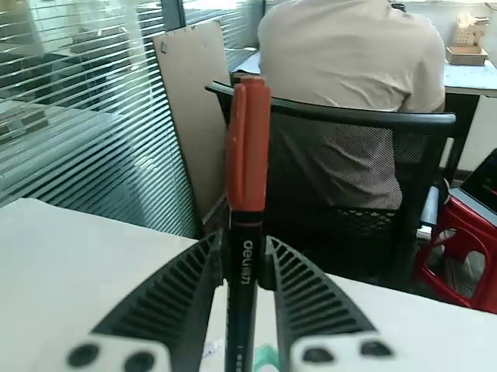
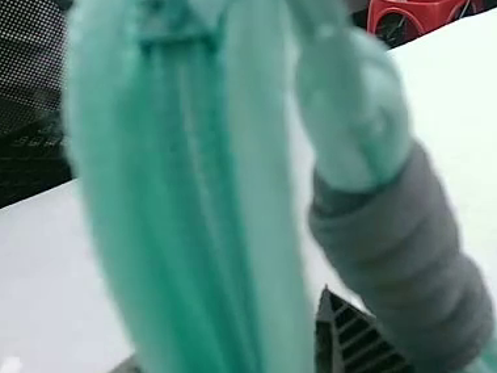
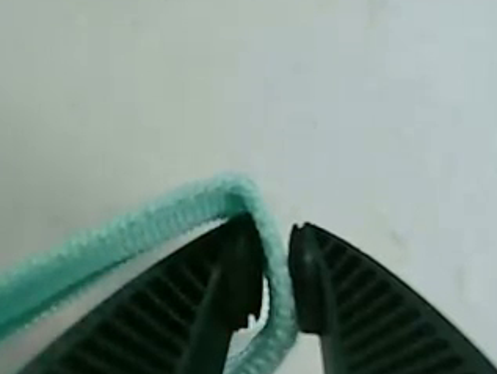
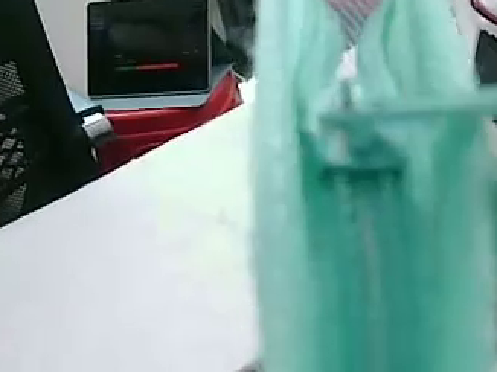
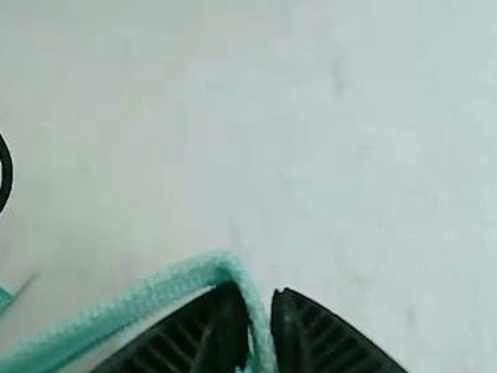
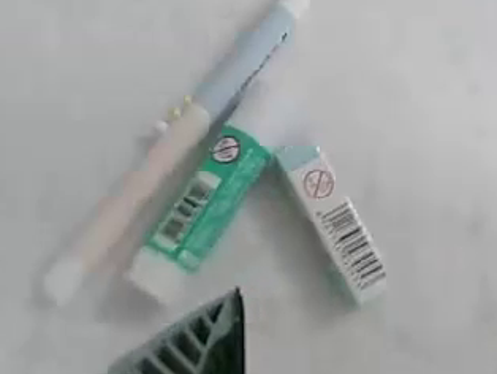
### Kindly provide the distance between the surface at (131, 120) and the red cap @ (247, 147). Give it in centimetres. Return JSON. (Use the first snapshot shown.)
{"answer_cm": 112.3}

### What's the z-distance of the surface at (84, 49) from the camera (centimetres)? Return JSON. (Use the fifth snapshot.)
{"answer_cm": 37.4}

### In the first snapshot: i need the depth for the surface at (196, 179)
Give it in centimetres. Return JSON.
{"answer_cm": 131.3}

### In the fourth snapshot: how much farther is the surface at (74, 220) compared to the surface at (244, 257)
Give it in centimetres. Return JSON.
{"answer_cm": 7.0}

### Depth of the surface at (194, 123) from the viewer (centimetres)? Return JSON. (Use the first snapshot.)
{"answer_cm": 124.6}

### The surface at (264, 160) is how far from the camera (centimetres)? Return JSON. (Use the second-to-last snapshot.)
{"answer_cm": 33.9}

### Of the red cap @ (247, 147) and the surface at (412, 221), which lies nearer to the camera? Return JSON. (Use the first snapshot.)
{"answer": "red cap @ (247, 147)"}

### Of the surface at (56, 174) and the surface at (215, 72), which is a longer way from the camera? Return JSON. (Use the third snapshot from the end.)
{"answer": "surface at (215, 72)"}

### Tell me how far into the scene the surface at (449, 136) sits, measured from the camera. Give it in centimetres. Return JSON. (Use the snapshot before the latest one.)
{"answer_cm": 33.4}

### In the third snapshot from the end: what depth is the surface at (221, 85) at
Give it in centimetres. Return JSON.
{"answer_cm": 143.7}

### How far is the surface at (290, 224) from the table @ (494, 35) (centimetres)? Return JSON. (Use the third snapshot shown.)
{"answer_cm": 13.1}

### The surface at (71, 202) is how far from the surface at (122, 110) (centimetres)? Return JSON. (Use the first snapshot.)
{"answer_cm": 32.8}

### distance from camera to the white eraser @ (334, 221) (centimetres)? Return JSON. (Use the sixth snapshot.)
{"answer_cm": 23.6}

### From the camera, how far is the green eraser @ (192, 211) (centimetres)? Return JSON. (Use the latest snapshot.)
{"answer_cm": 22.6}

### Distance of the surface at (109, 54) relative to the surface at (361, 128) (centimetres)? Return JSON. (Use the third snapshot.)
{"answer_cm": 12.5}

